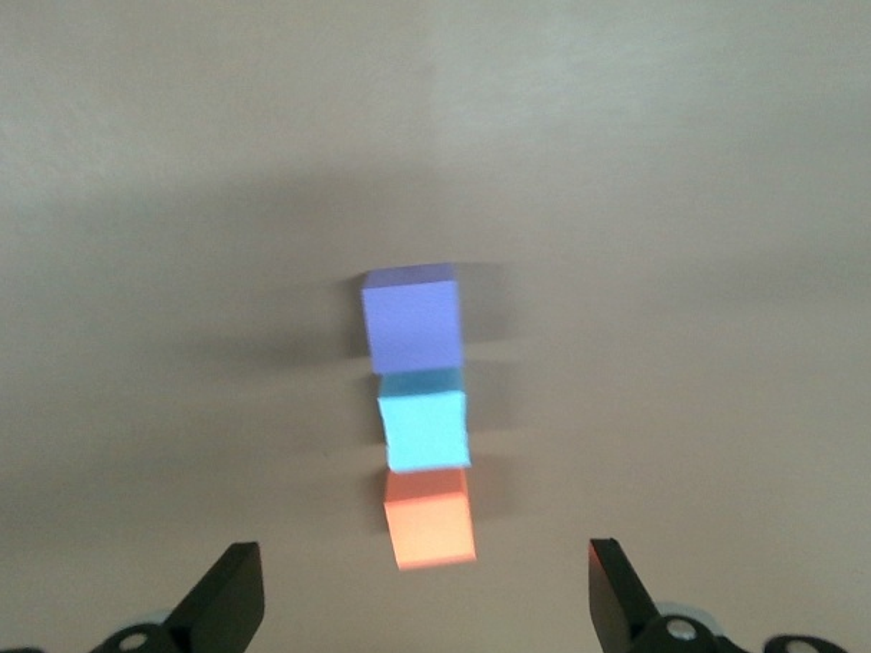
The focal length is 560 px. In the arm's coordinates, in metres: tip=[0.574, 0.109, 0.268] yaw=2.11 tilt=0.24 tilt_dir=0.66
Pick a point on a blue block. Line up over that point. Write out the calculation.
Blue block: at (412, 300)
Going straight down, the gripper lands at: (432, 323)
Error right in the image ≈ -0.012 m
Error up in the image ≈ 0.017 m
Image right, in the arm's axes = (cos(yaw), sin(yaw)) = (cos(2.11), sin(2.11)) = (-0.513, 0.858)
Image up, in the arm's axes = (-sin(yaw), cos(yaw)) = (-0.858, -0.513)
Move = error right × image right + error up × image up = -0.012 × (-0.513, 0.858) + 0.017 × (-0.858, -0.513) = (-0.008, -0.019) m
New position = tip + move = (0.574, 0.109) + (-0.008, -0.019) = (0.566, 0.090) m
Distance to move = √((-0.008)² + (-0.019)²) = 0.021 m
Already lined up (within 0.02 m)? 0.021 ≥ 0.02, so no
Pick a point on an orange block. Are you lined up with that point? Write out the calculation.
Orange block: at (428, 515)
Going straight down, the gripper lands at: (432, 323)
Error right in the image ≈ -0.008 m
Error up in the image ≈ -0.158 m
Image right, in the arm's axes = (cos(yaw), sin(yaw)) = (cos(2.11), sin(2.11)) = (-0.513, 0.858)
Image up, in the arm's axes = (-sin(yaw), cos(yaw)) = (-0.858, -0.513)
Move = error right × image right + error up × image up = -0.008 × (-0.513, 0.858) + (-0.158) × (-0.858, -0.513) = (0.140, 0.074) m
New position = tip + move = (0.574, 0.109) + (0.140, 0.074) = (0.714, 0.183) m
Distance to move = √(0.140² + 0.074²) = 0.158 m
Lined up (within 0.02 m)? 0.158 ≥ 0.02, so no
